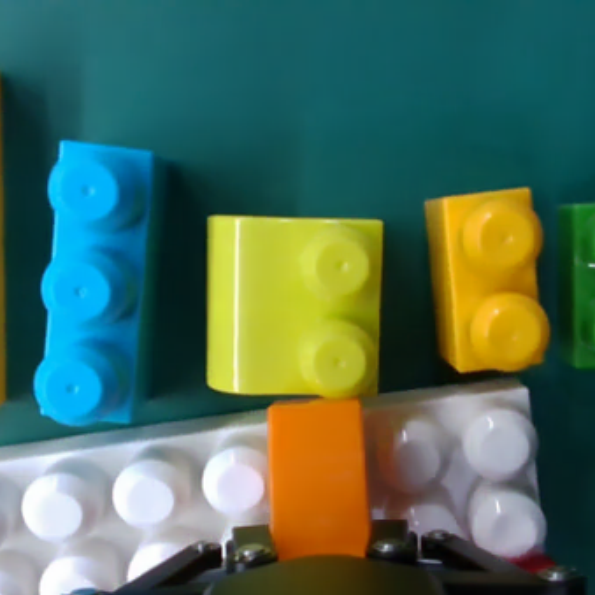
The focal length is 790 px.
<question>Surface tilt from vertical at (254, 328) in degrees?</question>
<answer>81°</answer>
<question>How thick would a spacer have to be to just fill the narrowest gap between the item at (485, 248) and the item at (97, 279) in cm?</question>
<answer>9.6 cm</answer>
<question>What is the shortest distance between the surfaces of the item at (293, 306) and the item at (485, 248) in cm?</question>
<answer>2.2 cm</answer>
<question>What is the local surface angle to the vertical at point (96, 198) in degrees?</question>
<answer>86°</answer>
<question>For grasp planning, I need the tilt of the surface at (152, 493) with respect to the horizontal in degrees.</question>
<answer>8°</answer>
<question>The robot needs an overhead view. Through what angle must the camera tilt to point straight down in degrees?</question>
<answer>5°</answer>
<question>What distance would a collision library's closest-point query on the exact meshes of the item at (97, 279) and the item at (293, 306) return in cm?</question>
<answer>1.7 cm</answer>
